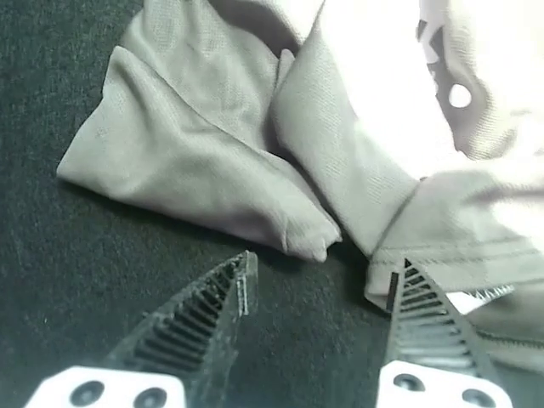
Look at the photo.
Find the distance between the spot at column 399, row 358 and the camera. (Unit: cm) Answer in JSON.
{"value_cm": 8.3}
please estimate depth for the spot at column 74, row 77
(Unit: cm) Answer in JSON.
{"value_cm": 21.0}
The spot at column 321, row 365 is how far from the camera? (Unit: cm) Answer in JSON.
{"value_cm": 19.6}
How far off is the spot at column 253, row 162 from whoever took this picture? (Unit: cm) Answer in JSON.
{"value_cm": 17.4}
